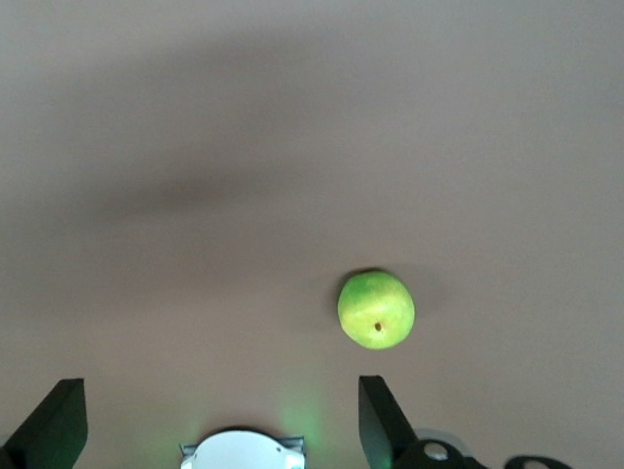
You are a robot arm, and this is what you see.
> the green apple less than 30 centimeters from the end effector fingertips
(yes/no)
no
